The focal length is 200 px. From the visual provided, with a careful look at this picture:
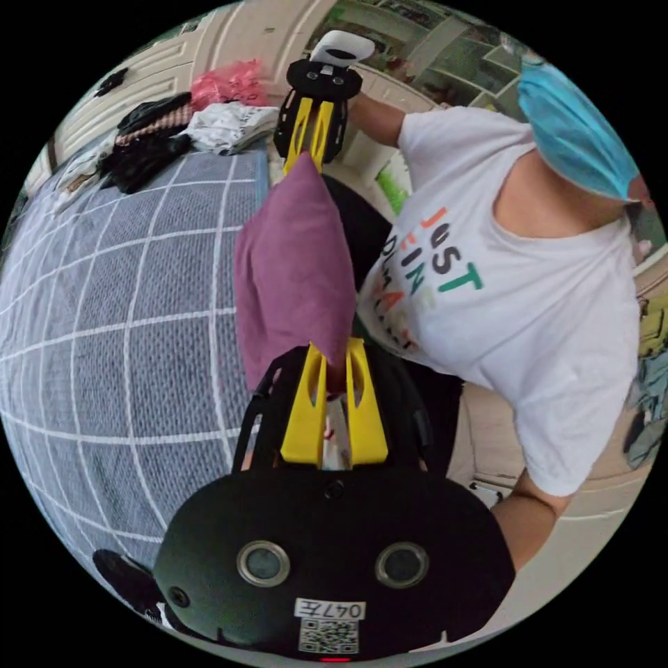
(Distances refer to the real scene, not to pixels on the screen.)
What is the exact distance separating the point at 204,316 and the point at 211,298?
0.107 feet

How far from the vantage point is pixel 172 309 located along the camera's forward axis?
0.244 m

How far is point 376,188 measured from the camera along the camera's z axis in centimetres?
123.1

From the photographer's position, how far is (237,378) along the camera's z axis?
0.853 feet

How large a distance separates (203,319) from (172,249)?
16.6 cm

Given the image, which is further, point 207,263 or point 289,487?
point 207,263

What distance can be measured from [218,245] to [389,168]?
1.400 m

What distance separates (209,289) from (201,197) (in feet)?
0.857

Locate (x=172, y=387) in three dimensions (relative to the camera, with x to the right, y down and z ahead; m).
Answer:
(-0.241, 0.071, 0.221)

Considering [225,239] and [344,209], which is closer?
[225,239]

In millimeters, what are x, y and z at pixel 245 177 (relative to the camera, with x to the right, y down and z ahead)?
(-233, -411, 360)

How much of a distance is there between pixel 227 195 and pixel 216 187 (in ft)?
0.164

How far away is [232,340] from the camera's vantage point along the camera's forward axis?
10.60 inches

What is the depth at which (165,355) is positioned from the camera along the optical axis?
0.225 metres

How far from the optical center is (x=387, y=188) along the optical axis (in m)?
1.129

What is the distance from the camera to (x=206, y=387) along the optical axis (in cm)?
24.1

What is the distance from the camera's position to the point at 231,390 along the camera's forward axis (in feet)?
0.829

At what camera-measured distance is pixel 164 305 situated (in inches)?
9.41

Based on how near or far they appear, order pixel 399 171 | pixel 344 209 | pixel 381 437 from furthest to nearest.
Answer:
pixel 399 171 > pixel 344 209 > pixel 381 437

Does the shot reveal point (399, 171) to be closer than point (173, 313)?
No

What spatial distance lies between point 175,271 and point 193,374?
182 mm

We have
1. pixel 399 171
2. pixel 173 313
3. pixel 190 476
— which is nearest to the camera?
pixel 190 476

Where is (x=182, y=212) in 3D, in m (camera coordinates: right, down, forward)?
(-0.328, -0.269, 0.282)
